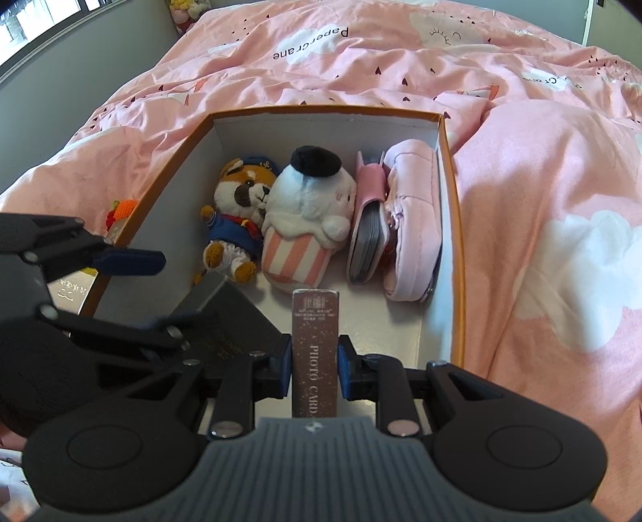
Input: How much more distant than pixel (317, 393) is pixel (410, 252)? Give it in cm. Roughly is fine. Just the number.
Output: 8
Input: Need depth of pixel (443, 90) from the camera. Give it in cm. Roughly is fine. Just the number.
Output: 38
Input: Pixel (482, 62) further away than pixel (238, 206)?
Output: yes
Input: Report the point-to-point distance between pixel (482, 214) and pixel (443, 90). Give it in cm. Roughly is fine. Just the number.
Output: 27
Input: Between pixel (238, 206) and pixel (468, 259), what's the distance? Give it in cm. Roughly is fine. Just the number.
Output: 20
